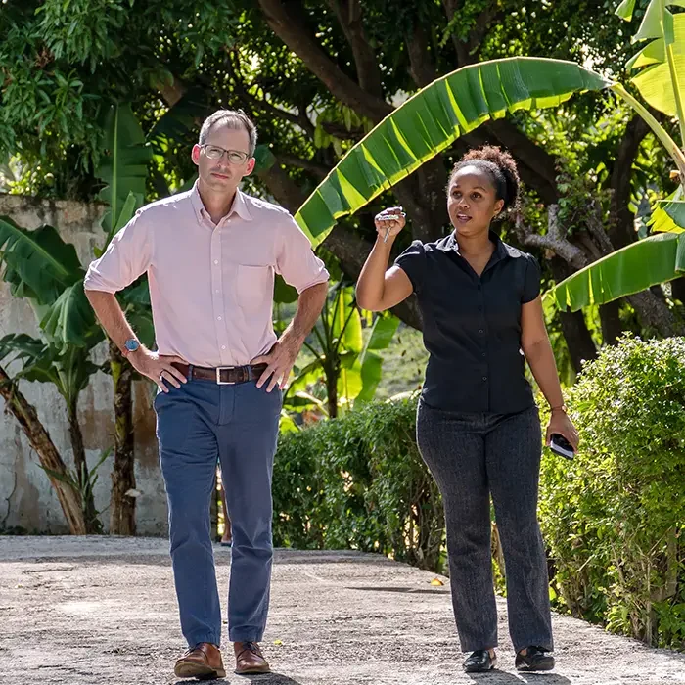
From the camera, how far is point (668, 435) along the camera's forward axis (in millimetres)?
10273

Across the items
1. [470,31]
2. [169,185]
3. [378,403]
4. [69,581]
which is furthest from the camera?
[169,185]

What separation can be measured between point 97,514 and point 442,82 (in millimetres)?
11856

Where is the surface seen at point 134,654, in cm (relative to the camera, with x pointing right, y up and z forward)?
(-82, -122, 1018)

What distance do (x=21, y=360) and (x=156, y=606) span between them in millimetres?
13502

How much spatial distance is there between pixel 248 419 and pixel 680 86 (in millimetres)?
6271

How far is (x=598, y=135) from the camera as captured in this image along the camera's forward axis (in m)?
27.7

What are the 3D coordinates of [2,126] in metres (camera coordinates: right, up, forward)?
(-2.96, 1.88, 22.58)

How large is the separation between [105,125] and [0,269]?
2.47m

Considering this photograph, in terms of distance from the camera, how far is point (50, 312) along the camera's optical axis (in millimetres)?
22500

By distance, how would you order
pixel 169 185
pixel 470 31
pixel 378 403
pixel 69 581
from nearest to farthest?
pixel 69 581 → pixel 378 403 → pixel 470 31 → pixel 169 185

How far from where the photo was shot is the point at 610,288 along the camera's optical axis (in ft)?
51.8

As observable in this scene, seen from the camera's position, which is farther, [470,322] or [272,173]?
[272,173]

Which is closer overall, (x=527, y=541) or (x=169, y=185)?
(x=527, y=541)

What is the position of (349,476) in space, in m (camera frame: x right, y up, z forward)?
(0.06, -1.02, 19.84)

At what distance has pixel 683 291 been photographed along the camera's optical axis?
981 inches

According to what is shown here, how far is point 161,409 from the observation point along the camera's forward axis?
9.34 meters

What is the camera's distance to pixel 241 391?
30.4 feet

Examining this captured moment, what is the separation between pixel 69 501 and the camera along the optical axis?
26047 mm

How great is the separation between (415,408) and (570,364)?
9876mm

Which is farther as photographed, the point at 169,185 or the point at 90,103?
the point at 169,185

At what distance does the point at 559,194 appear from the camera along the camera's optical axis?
2350 centimetres

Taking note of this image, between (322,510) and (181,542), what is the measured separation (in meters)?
12.6
